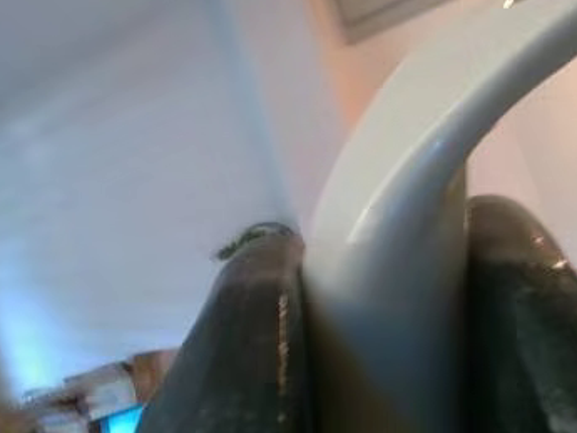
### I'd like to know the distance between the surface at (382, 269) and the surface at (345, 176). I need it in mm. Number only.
13

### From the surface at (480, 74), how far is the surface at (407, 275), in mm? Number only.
21

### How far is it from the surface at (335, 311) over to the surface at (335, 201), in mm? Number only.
13

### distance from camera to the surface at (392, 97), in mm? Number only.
76

